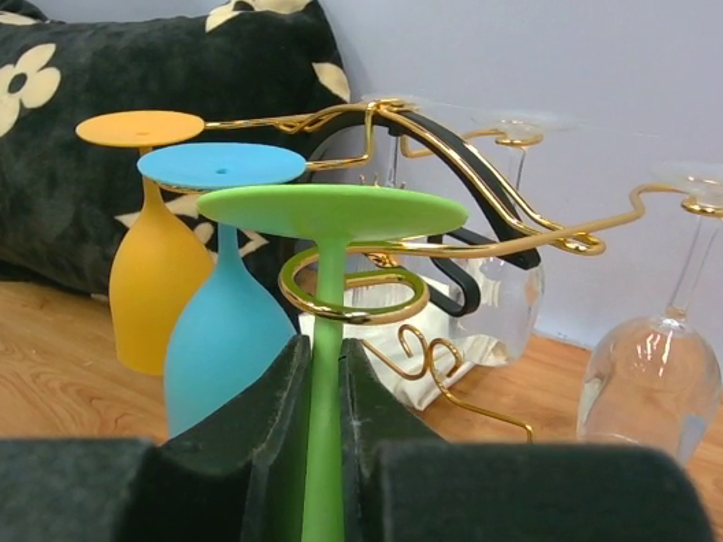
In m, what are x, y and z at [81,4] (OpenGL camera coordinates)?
(-0.411, 0.391, -0.772)

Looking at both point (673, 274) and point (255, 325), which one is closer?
point (255, 325)

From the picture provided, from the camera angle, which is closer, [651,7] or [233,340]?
[233,340]

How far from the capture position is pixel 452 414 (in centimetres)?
49.7

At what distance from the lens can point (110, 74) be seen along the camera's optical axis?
51.8 cm

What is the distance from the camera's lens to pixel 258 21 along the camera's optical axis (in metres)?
0.563

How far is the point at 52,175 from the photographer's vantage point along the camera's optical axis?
1.673 ft

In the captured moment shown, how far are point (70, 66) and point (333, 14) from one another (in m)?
0.292

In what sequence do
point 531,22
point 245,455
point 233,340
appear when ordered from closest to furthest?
point 245,455
point 233,340
point 531,22

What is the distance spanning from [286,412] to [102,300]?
0.618 meters

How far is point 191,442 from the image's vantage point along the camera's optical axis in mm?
76

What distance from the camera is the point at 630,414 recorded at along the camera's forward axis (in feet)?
0.990

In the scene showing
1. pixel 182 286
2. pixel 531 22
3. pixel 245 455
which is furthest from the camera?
pixel 531 22

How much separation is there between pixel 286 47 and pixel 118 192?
0.232 m

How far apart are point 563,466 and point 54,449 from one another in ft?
0.107

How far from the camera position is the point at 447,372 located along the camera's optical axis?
1.698 ft

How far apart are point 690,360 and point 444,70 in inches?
16.61

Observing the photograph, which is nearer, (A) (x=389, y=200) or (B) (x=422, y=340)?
(A) (x=389, y=200)

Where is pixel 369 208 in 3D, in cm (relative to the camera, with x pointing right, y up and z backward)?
(0.2, 1.4, -12.4)

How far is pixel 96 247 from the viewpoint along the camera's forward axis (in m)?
0.515

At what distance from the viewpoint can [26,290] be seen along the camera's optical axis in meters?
0.639

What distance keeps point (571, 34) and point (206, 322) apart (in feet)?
1.554

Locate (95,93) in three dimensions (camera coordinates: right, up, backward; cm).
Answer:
(-26.0, 17.3, -51.4)
